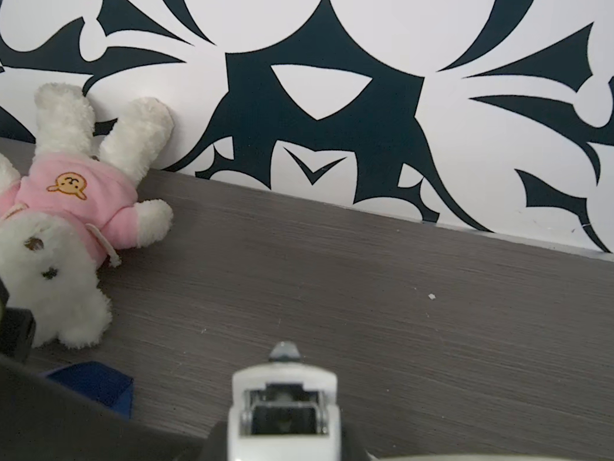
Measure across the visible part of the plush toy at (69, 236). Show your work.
True size ≈ 31.0 cm
Opposite edges: (68, 346), (71, 85)
Apparent size = √((71 - 68)² + (346 - 85)²) = 261 px
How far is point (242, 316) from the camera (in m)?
0.441
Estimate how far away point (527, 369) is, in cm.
40.3
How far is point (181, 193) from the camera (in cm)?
56.6
